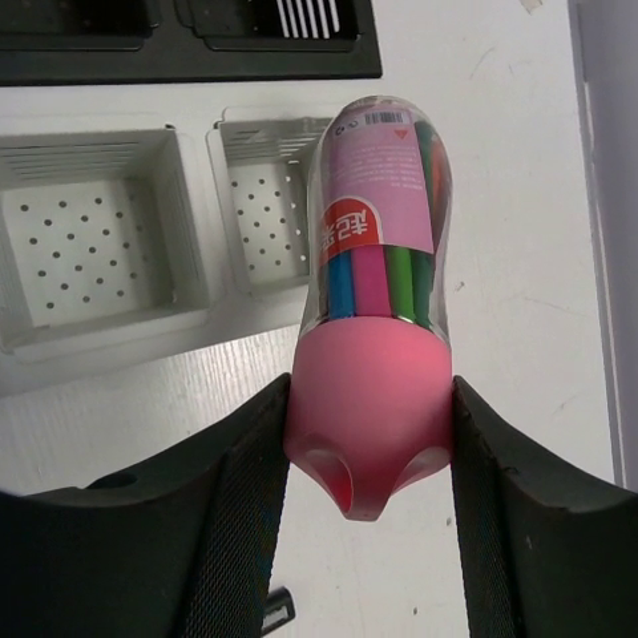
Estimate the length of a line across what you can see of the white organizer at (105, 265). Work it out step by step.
Actual size ≈ 9.6 cm
Edge pixels: (148, 115), (159, 357)
Apparent size = √((159 - 148)² + (357 - 115)²) = 242 px
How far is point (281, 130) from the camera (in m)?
0.25
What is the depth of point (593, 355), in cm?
53.8
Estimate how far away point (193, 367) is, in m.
0.34
